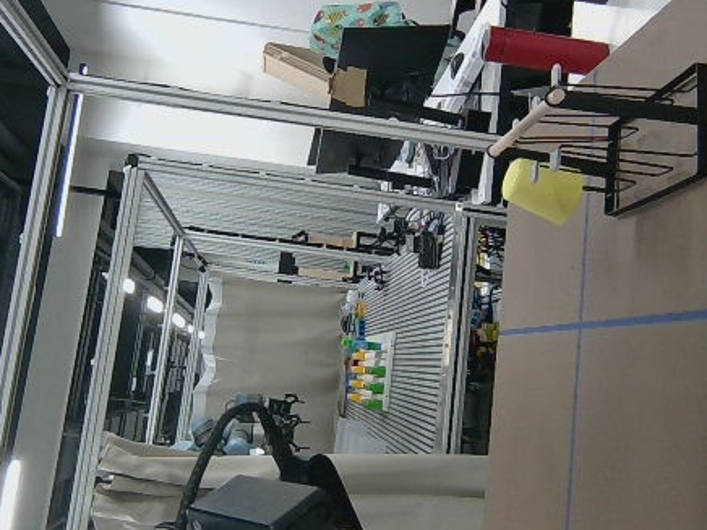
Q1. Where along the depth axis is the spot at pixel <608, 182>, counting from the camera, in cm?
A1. 103.6 centimeters

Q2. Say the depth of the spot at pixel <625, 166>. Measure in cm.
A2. 101.0 centimeters

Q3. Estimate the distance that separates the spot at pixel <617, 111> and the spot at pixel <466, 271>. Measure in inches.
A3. 51.9 inches

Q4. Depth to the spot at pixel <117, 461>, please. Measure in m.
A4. 1.920 meters

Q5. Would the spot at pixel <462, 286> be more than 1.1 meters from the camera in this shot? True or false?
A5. true

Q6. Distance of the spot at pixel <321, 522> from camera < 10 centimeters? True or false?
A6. false

